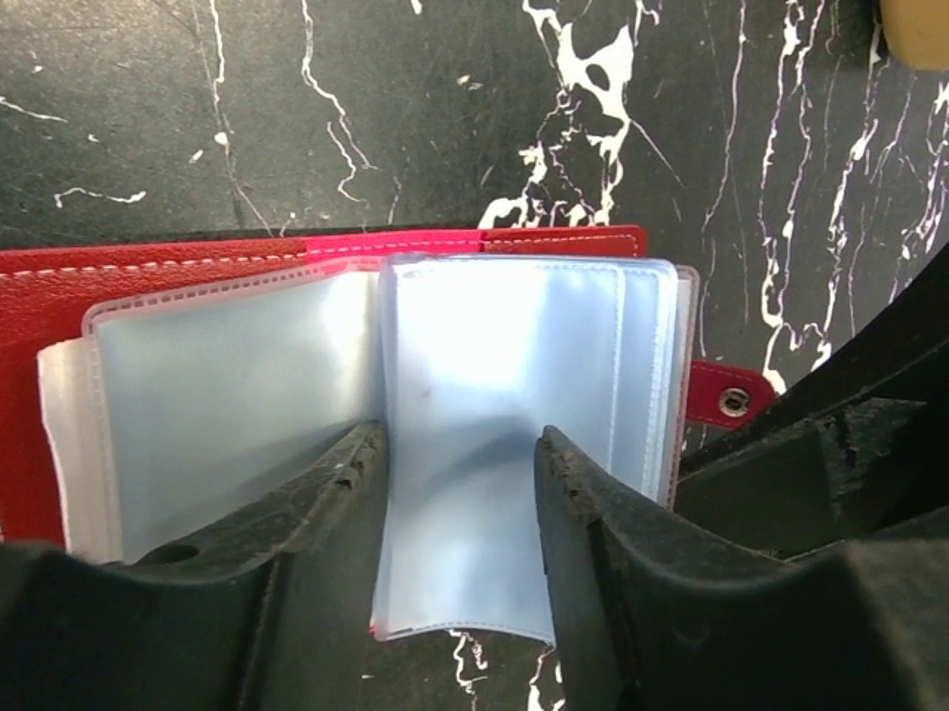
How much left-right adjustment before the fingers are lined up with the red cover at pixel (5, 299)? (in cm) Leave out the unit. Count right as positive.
-6.8
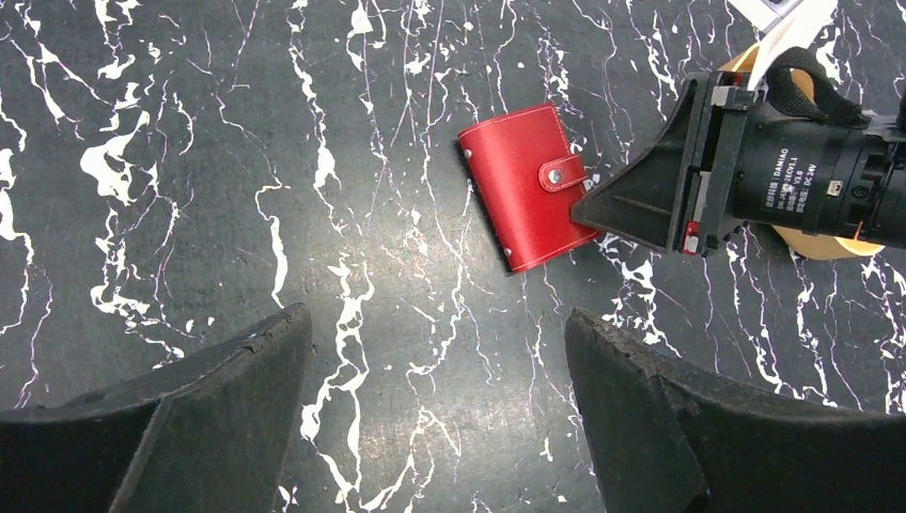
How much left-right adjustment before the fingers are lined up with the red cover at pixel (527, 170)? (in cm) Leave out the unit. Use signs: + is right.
5.9
